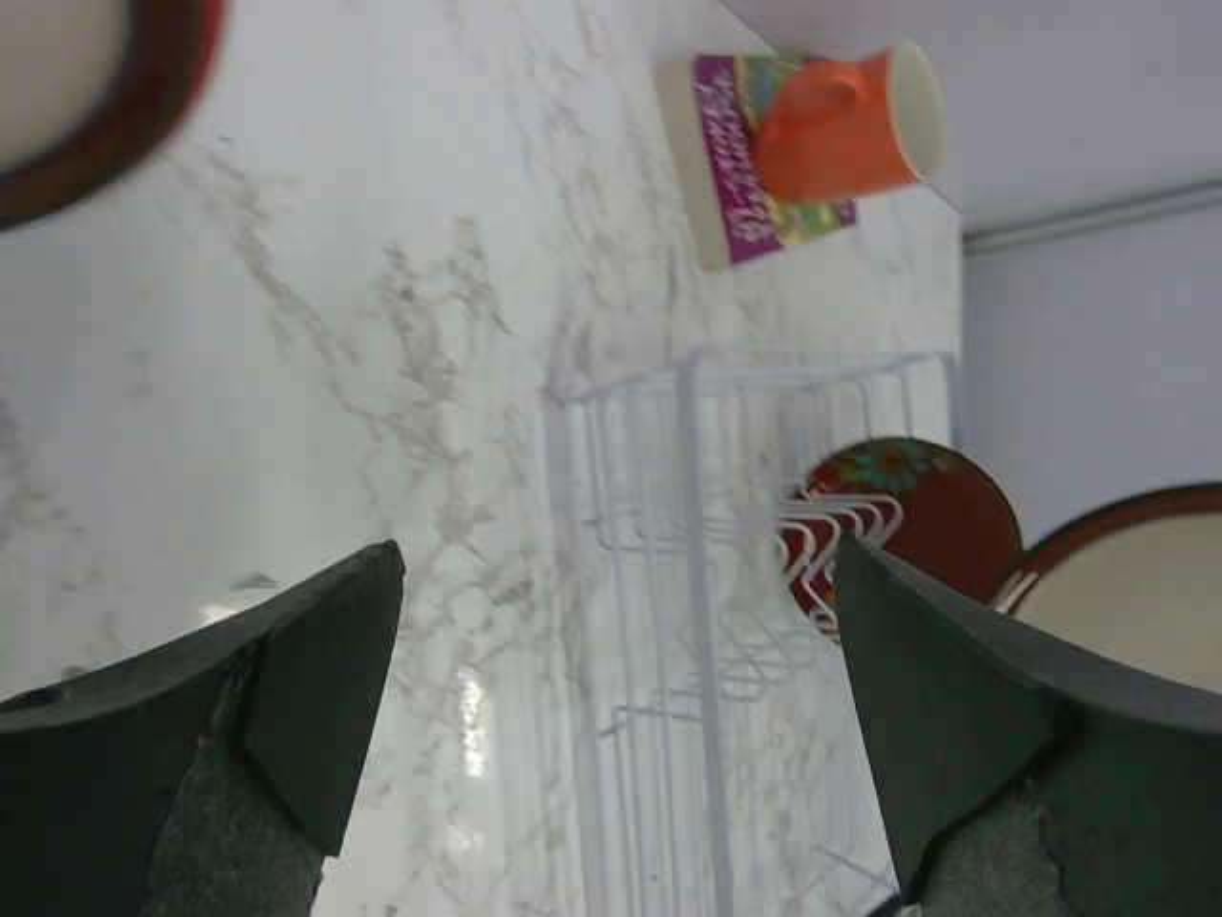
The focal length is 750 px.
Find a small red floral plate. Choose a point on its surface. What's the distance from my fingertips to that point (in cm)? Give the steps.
Where the fingertips would meet: pixel (613, 555), depth ≈ 14.9 cm
Small red floral plate: pixel (909, 495), depth ≈ 50.8 cm
Ahead = object depth - fingertip depth = 50.8 - 14.9 = 35.9 cm
Right of the fingertips ≈ 19.7 cm
Down from the fingertips ≈ 0.5 cm
Straight-line distance = sqrt(ahead^2 + right^2 + down^2) = sqrt(35.9^2 + 19.7^2 + 0.5^2) = 41.0 cm
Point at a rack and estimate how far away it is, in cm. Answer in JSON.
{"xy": [732, 803], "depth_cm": 51.0}
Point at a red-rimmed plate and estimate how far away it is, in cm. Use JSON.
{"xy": [159, 75], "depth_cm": 21.2}
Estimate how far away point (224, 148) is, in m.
0.282
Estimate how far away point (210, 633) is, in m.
0.097
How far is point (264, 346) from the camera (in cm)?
29.1
